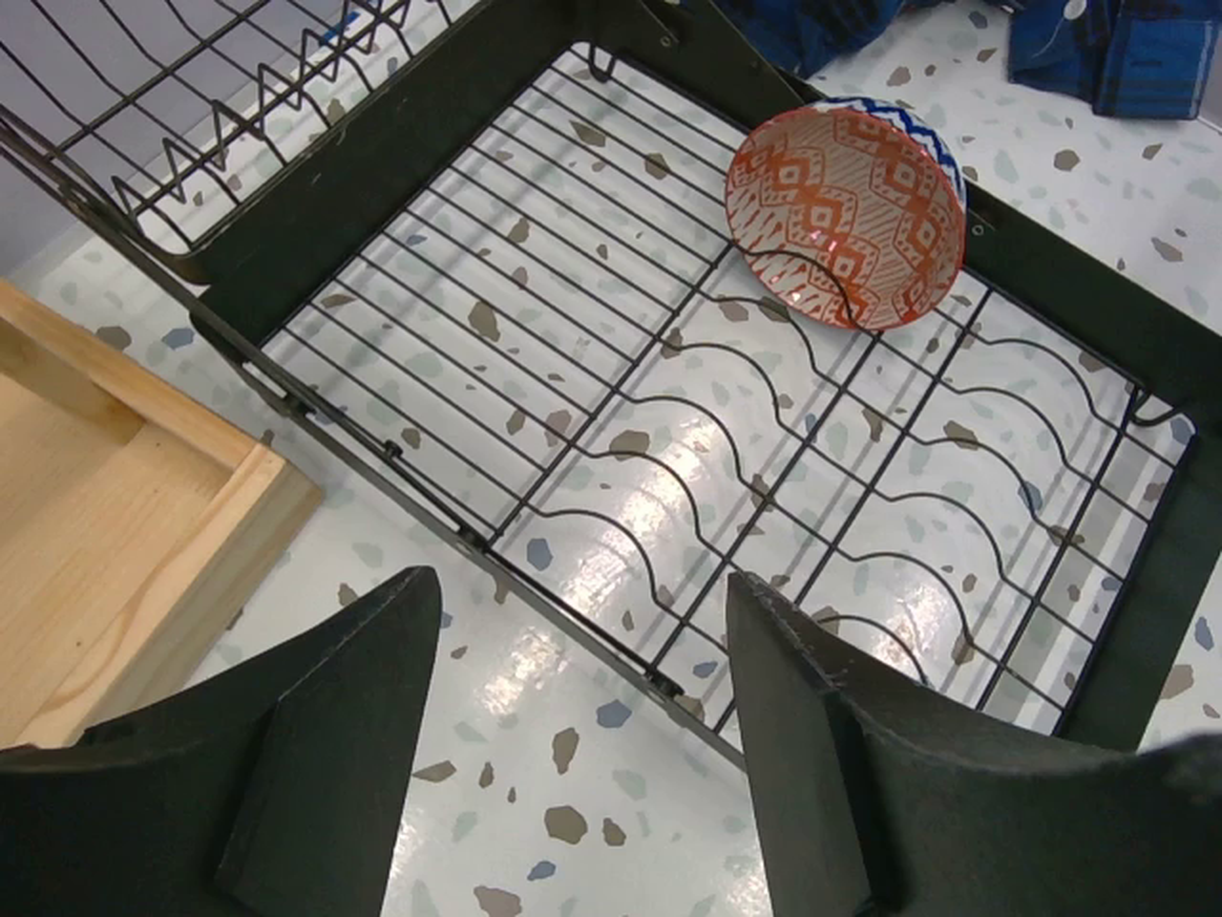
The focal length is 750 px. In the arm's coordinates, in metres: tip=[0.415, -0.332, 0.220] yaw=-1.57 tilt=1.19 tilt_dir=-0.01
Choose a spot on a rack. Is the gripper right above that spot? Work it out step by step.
Rack: pixel (527, 333)
Where the gripper would land: (588, 673)
Offset right in the image ≈ -0.034 m
Offset up in the image ≈ 0.172 m
Image right, in the arm's axes = (cos(yaw), sin(yaw)) = (cos(-1.57), sin(-1.57)) = (0.001, -1.000)
Image up, in the arm's axes = (-sin(yaw), cos(yaw)) = (1.000, 0.001)
Move = offset right · image right + offset up · image up = -0.034 · (0.001, -1.000) + 0.172 · (1.000, 0.001) = (0.172, 0.034) m
Goal = tip + move = (0.415, -0.332) + (0.172, 0.034) = (0.587, -0.298) m
Length of the move = √(0.172² + 0.034²) = 0.175 m
Lined up (within 0.02 m)? 0.175 ≥ 0.02, so no
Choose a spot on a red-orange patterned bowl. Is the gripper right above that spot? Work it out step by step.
Red-orange patterned bowl: pixel (846, 186)
Where the gripper would land: (588, 673)
Offset right in the image ≈ 0.117 m
Offset up in the image ≈ 0.211 m
Image right, in the arm's axes = (cos(yaw), sin(yaw)) = (cos(-1.57), sin(-1.57)) = (0.001, -1.000)
Image up, in the arm's axes = (-sin(yaw), cos(yaw)) = (1.000, 0.001)
Move = offset right · image right + offset up · image up = 0.117 · (0.001, -1.000) + 0.211 · (1.000, 0.001) = (0.211, -0.117) m
Goal = tip + move = (0.415, -0.332) + (0.211, -0.117) = (0.626, -0.449) m
Length of the move = √(0.211² + (-0.117)²) = 0.241 m
Lined up (within 0.02 m)? 0.241 ≥ 0.02, so no
